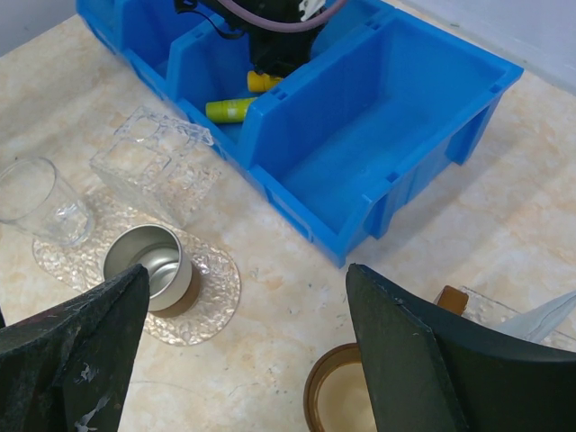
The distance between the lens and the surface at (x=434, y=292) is 39.4 cm.
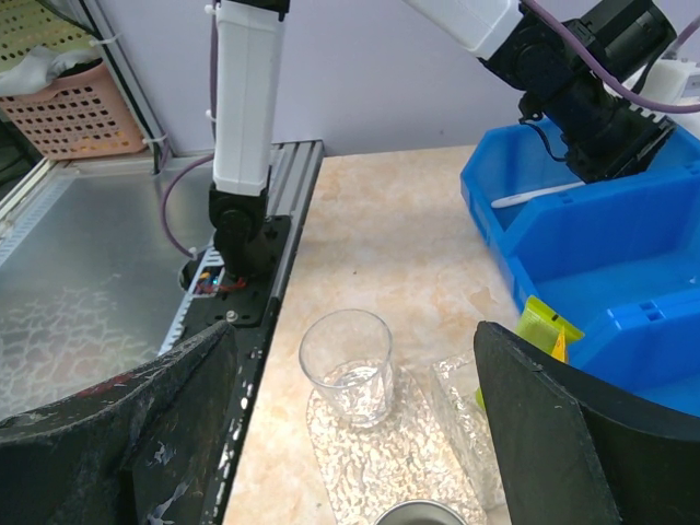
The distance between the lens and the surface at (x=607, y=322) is 36.6 cm.
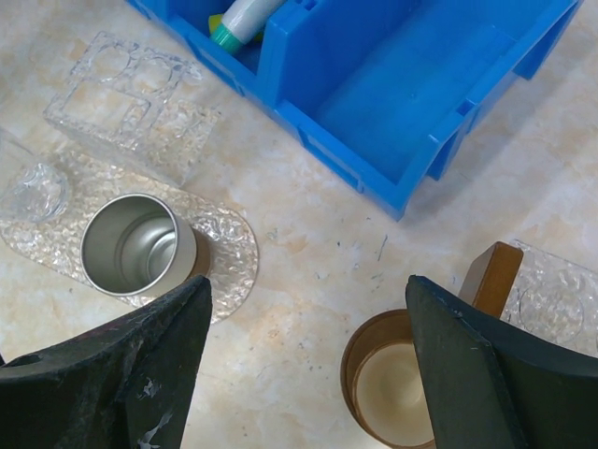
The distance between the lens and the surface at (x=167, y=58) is 45.0 cm.
